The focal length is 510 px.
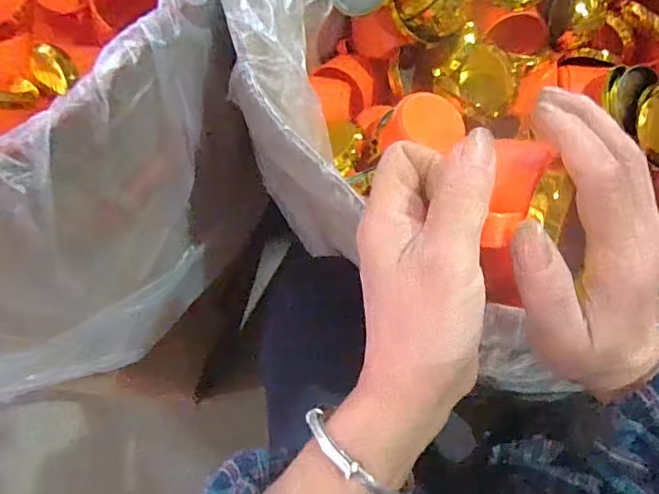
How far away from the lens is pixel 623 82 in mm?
585

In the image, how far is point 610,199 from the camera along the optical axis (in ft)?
0.66

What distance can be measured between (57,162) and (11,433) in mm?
657

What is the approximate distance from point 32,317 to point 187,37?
0.26 meters

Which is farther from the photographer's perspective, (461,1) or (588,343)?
(461,1)

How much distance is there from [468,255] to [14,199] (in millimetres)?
322

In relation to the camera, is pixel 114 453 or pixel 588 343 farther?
pixel 114 453

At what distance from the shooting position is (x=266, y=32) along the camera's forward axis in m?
0.41

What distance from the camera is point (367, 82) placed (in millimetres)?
741

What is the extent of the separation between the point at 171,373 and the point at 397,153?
663 mm

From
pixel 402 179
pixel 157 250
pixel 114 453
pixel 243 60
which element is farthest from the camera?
pixel 114 453

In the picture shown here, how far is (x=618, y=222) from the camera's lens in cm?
20.2

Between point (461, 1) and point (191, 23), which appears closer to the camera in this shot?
point (191, 23)

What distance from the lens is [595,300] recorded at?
0.21 meters

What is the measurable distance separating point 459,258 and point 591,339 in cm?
7.8

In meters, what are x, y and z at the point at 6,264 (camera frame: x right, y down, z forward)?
(-0.224, 0.015, 0.421)

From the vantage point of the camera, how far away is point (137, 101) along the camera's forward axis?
1.391 ft

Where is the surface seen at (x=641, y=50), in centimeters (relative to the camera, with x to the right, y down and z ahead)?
(40.6, -25.6, 62.5)

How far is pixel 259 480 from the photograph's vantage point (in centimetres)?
26.7

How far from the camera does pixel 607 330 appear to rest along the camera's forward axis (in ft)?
0.70

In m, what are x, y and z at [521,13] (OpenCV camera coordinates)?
(0.236, -0.283, 0.617)

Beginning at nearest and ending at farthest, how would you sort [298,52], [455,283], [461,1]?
[455,283]
[298,52]
[461,1]

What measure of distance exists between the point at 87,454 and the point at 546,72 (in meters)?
0.88
